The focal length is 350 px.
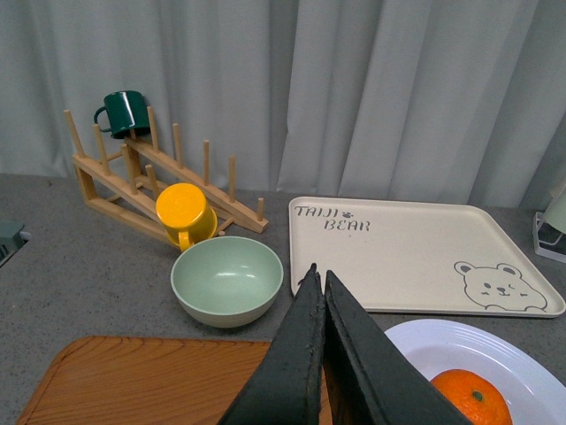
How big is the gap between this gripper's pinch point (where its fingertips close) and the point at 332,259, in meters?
0.458

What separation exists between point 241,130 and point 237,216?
6.46 inches

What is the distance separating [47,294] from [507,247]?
720 mm

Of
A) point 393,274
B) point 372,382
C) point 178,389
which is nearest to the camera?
point 372,382

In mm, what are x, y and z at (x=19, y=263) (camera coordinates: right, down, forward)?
(-380, 65, 504)

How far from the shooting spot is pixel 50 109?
2.174 feet

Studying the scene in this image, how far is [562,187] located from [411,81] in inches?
12.68

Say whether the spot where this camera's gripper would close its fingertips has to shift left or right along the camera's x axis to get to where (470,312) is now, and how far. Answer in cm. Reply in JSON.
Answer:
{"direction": "right", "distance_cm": 24.2}

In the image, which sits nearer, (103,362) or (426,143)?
(103,362)

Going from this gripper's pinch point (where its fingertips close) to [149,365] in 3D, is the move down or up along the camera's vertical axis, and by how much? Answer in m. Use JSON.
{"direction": "down", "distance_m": 0.136}

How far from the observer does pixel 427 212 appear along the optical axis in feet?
2.294

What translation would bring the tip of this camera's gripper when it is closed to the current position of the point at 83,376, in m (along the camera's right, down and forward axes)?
(-0.212, 0.142, 0.253)

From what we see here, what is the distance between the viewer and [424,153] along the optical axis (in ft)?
2.189

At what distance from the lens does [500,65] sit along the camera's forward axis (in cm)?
58.3

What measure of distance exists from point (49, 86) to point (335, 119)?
0.526 metres

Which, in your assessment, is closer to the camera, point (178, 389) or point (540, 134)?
point (178, 389)

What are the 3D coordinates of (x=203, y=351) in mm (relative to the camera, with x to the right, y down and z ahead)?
(-87, 146, 387)

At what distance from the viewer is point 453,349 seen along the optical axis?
0.402m

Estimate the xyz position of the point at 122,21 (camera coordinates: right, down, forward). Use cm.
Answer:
(-26.1, -32.0, 57.1)

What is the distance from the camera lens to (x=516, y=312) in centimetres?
47.1

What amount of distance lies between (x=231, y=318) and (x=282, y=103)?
0.410 meters

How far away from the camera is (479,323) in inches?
18.41

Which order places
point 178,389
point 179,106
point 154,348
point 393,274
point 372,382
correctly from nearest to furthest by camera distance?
1. point 372,382
2. point 178,389
3. point 154,348
4. point 393,274
5. point 179,106

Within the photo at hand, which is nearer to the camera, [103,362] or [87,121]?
[103,362]

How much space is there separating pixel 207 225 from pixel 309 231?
0.194 m

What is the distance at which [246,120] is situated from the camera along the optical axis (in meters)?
0.638

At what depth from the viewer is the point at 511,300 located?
50.4 centimetres
